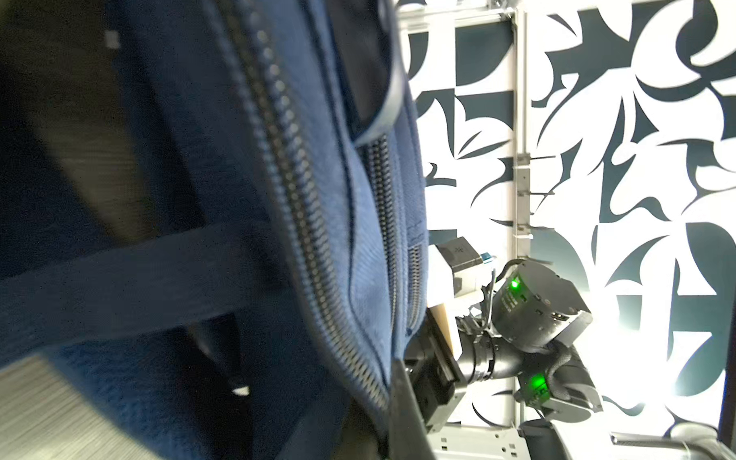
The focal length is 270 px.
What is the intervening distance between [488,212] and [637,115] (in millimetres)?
364

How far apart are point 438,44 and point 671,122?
0.535 metres

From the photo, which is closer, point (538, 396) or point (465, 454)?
point (538, 396)

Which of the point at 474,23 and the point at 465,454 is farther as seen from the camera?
the point at 474,23

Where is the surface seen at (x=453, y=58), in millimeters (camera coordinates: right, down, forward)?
(206, -388, 637)

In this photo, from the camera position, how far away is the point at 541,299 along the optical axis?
8.12 inches

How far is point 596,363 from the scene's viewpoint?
0.676m

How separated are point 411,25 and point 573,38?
1.181ft

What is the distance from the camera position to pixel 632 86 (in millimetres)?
565

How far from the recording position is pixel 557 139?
24.07 inches

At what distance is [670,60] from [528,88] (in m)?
0.282

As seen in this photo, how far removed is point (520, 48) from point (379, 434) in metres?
0.759

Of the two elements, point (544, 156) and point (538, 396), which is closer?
point (538, 396)

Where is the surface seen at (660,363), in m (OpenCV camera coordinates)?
(0.716, 0.307, 0.646)

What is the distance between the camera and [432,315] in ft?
0.708

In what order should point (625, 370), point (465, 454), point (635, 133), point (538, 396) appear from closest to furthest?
point (538, 396) < point (465, 454) < point (635, 133) < point (625, 370)

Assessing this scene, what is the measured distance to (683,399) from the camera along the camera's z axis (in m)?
0.648

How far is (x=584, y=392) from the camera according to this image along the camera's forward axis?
25.1 centimetres

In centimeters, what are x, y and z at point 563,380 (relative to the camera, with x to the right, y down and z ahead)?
(18.1, 13.0, 24.8)

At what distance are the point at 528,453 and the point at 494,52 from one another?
2.417 feet

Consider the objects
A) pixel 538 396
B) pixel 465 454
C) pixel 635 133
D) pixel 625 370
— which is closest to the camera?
pixel 538 396

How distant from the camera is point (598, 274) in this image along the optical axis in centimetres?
64.1

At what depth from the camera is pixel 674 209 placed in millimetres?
586
